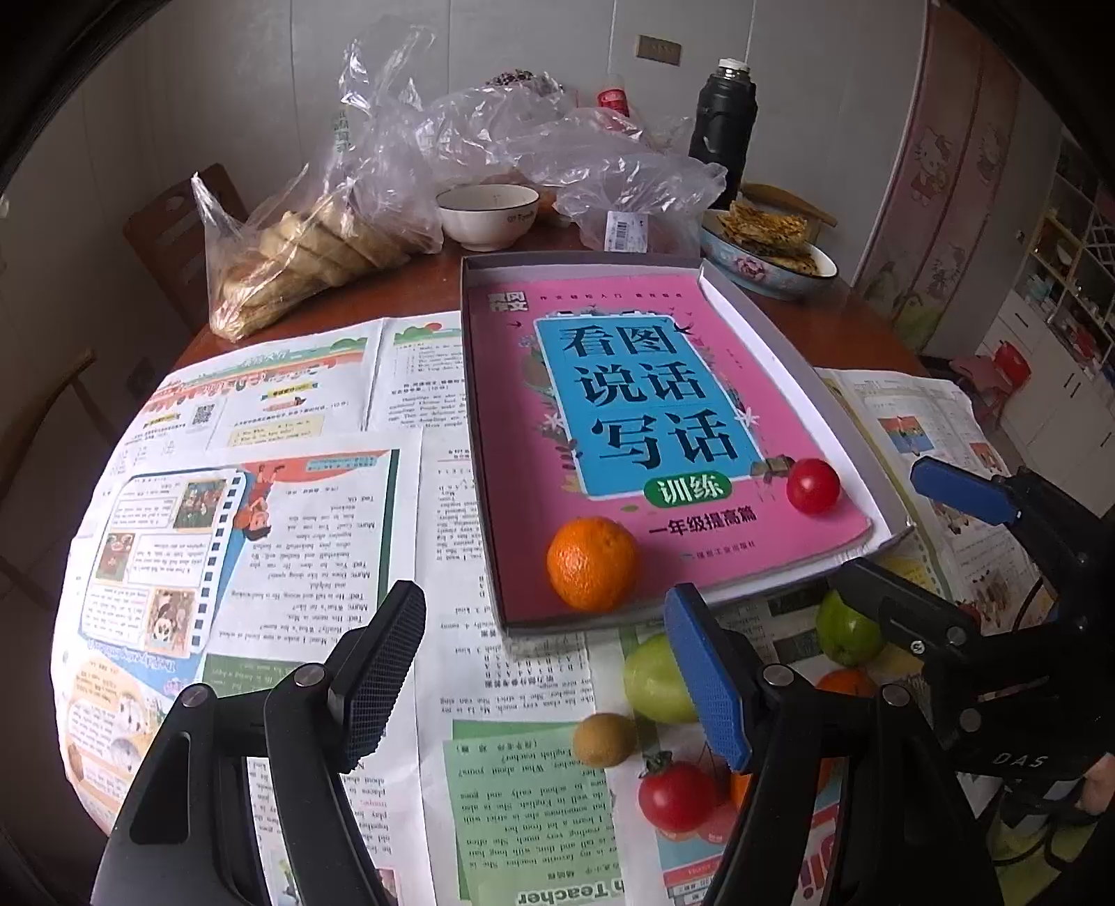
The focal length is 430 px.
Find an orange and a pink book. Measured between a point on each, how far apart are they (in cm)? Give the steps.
Orange: pixel (594, 555), depth ~ 15.9 cm
Pink book: pixel (617, 398), depth ~ 26.1 cm
Gap across the image ~ 8.2 cm
Depth gap = 26.1 - 15.9 = 10.2 cm
Straight-line distance = sqrt(gap across the image**2 + depth gap**2) = sqrt(8.2**2 + 10.2**2) = 13.1 cm
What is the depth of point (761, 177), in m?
0.99
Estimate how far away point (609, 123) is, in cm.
38.6
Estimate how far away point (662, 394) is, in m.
0.27
